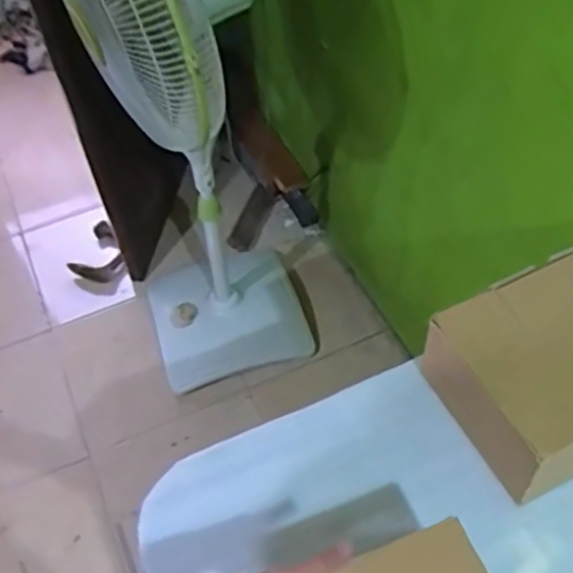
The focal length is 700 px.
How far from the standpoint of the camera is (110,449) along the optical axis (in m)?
1.754

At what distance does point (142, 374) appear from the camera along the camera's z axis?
1.878 metres

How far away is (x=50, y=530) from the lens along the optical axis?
1.634m

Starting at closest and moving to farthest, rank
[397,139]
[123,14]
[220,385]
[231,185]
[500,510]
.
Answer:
[500,510], [123,14], [397,139], [220,385], [231,185]

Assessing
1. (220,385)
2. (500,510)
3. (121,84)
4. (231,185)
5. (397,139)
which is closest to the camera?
(500,510)

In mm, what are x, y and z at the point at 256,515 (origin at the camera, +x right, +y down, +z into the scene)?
(-33, 250, 767)

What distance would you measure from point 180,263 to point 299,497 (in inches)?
55.58

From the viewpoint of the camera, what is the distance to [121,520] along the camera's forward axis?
5.383 feet

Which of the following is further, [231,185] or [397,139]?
[231,185]

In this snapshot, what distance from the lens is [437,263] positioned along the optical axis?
1.626 metres

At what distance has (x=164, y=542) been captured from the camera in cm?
74.9

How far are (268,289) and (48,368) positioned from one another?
0.647 meters

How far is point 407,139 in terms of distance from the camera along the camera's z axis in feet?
5.057

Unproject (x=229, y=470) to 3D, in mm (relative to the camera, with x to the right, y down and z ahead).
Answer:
(-64, 208, 796)

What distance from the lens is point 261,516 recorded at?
0.763m

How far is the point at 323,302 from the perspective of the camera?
2.008 meters

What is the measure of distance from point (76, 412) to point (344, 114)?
1.031 metres

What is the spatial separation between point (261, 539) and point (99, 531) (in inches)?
40.01

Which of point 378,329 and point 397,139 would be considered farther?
point 378,329

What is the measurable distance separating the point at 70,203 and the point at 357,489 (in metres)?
2.107

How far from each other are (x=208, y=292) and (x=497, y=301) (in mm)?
1250

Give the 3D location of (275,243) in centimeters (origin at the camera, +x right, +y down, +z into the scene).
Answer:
(-3.4, -13.8, 225.5)

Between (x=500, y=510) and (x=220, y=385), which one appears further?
(x=220, y=385)
